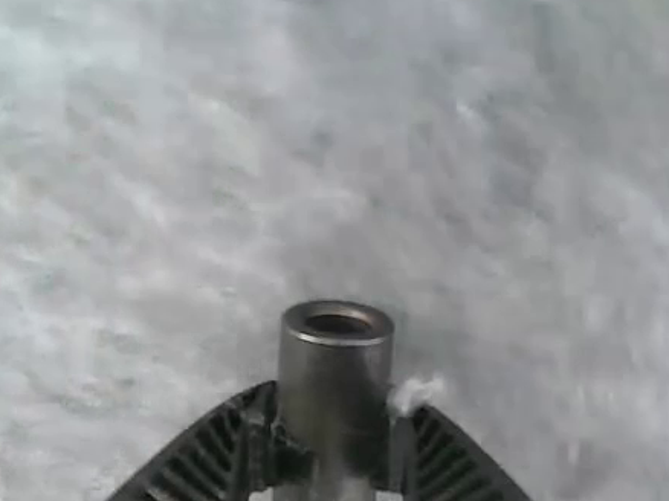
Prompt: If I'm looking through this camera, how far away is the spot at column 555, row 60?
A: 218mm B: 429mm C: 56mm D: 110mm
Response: D: 110mm

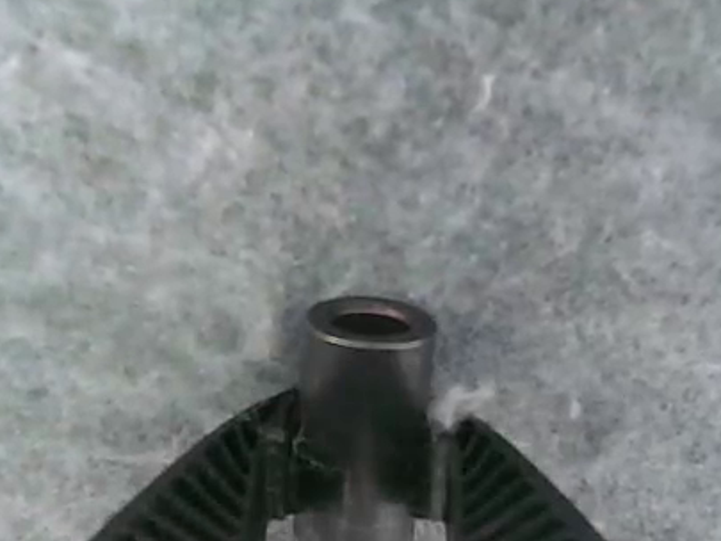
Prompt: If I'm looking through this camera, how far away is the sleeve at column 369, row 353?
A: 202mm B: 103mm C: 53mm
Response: B: 103mm

